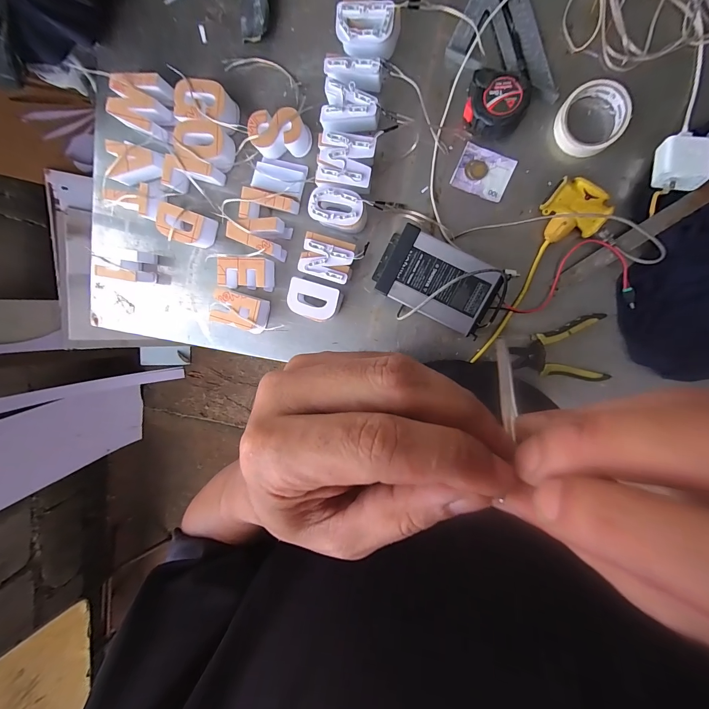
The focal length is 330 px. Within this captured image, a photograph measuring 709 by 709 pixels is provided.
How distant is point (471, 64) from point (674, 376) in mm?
564

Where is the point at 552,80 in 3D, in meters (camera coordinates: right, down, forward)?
(0.295, -0.408, 0.493)

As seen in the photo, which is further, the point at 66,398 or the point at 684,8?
the point at 66,398

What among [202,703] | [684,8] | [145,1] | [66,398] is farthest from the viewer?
[66,398]

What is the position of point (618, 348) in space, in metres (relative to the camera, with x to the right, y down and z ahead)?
(0.421, -0.010, 0.528)

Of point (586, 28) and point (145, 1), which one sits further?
point (145, 1)

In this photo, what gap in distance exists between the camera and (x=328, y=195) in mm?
516

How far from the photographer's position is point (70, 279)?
1198 mm

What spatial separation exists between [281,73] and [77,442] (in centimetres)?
163.5

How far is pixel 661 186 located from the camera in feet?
1.53

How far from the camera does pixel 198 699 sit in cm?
17.7

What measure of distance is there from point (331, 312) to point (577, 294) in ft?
1.28

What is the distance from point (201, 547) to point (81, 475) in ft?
5.75

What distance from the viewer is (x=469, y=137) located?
518mm

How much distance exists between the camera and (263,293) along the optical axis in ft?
1.95

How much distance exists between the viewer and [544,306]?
533 millimetres

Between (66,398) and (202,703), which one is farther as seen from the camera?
(66,398)

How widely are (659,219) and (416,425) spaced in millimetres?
607

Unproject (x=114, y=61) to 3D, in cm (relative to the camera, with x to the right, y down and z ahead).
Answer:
(-43.2, -52.7, 59.6)

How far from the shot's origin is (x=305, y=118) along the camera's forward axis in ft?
1.78

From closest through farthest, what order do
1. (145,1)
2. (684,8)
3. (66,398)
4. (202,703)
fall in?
(202,703), (684,8), (145,1), (66,398)

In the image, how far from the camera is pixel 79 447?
1.45 m

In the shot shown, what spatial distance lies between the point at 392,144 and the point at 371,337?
0.31m
